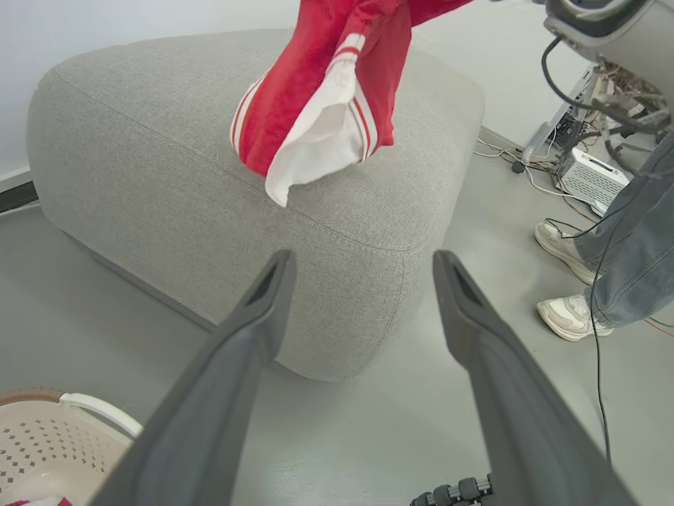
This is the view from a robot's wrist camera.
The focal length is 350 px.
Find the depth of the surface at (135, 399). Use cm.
43.0 centimeters
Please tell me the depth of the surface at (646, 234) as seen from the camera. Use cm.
61.2 centimeters
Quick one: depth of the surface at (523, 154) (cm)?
140.2 centimeters
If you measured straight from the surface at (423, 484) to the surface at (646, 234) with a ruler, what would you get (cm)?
60.5 centimeters
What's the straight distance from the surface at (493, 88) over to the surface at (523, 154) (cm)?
30.3 centimeters
